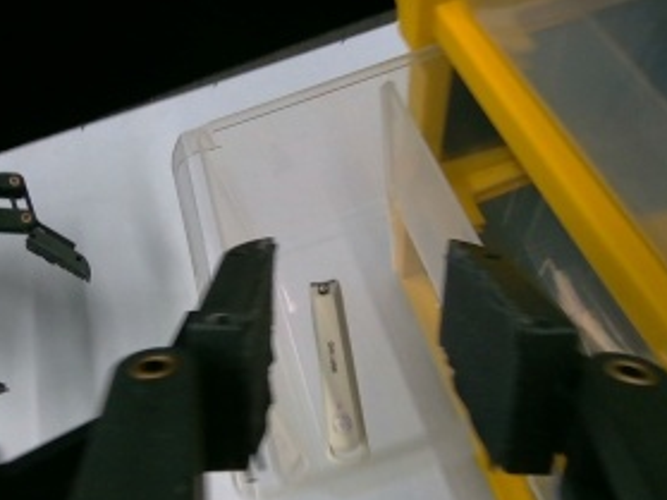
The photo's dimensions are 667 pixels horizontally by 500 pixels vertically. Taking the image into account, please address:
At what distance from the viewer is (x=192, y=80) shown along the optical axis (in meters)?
1.17

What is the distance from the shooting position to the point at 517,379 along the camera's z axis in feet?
0.24

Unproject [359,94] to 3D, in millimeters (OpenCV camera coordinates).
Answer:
(9, -56, 188)

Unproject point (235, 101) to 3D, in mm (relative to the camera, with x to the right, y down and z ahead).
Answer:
(-88, -132, 457)

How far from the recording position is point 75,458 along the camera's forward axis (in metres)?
0.06

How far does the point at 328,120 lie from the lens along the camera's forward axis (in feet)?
0.63

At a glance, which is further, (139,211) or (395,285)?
(139,211)

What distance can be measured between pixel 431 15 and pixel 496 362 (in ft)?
0.45

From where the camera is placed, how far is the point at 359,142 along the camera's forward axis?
0.695ft

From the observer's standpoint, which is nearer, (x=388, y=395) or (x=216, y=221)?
(x=216, y=221)

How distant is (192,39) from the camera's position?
1073mm

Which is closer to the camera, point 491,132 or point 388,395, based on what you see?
point 491,132

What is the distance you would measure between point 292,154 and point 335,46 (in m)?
0.33

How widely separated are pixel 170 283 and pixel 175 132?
14.5 centimetres

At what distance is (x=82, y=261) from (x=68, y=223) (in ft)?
0.44

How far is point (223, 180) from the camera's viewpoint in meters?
0.19

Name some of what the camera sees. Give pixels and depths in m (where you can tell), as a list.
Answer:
- open drawer (209, 180): 0.170 m
- white stick (338, 374)
- pulled-out clear drawer (304, 314)

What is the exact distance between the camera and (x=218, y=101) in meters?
0.46
